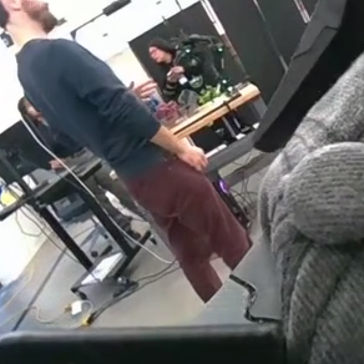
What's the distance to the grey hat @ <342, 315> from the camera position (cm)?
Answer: Approximately 5.9 cm.
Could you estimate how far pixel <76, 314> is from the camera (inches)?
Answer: Approximately 131.2 in.
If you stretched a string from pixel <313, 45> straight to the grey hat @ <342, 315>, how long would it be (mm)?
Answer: Approximately 100 mm.
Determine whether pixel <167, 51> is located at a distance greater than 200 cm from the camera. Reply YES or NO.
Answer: YES.
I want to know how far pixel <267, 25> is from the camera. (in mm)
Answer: Approximately 4409 mm.
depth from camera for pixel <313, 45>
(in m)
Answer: Approximately 0.131 m.
